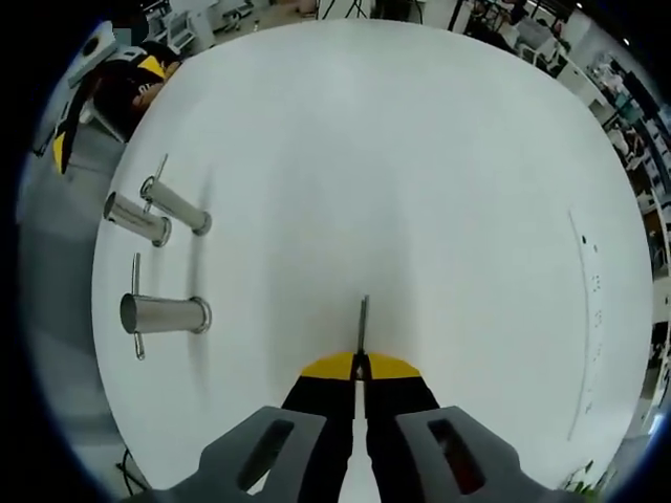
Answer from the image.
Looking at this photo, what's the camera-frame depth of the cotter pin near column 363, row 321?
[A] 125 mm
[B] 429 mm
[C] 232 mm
A
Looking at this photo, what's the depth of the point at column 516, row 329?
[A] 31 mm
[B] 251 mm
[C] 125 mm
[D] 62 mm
C
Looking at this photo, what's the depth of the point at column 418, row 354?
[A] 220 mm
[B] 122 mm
B
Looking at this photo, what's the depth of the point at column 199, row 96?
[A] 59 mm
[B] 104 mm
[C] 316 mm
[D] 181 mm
D
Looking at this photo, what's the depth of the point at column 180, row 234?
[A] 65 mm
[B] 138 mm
B
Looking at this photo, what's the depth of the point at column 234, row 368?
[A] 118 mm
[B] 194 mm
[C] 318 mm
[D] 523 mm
A
